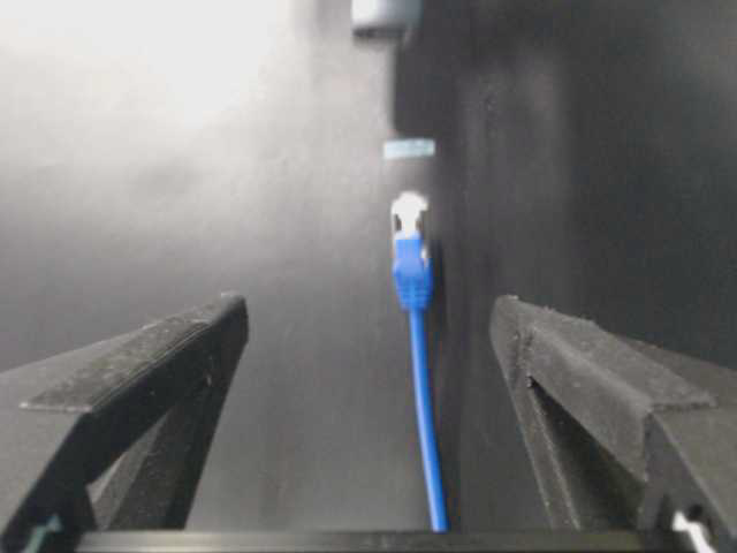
* **the surface at (420, 202) camera distance:** 9.6 inches.
* **depth to the surface at (578, 327):** 5.0 inches.
* **the surface at (556, 260) depth:** 9.7 inches.
